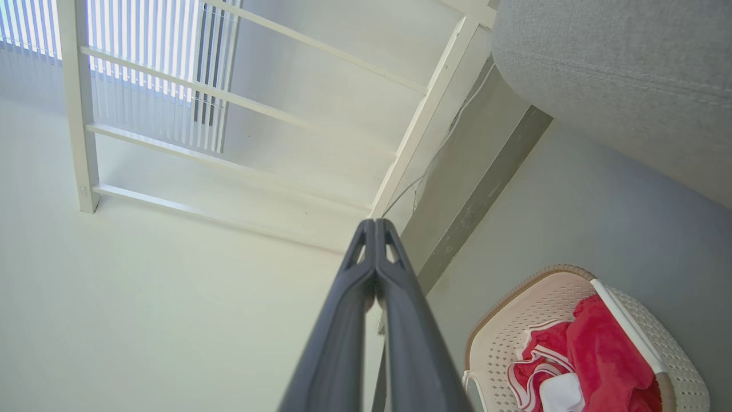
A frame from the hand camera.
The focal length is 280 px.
Determine whether the point at (x=671, y=249) or the point at (x=136, y=16) is closer to the camera.
the point at (x=671, y=249)
Which one's nearer, the point at (x=620, y=308) or the point at (x=416, y=170)?
the point at (x=620, y=308)
Does the point at (x=355, y=20) appear deeper in the image than the point at (x=639, y=197)? (Y/N)
Y
Along the viewing direction, how far away is the point at (x=378, y=136)? Use mm.
around 1030 mm
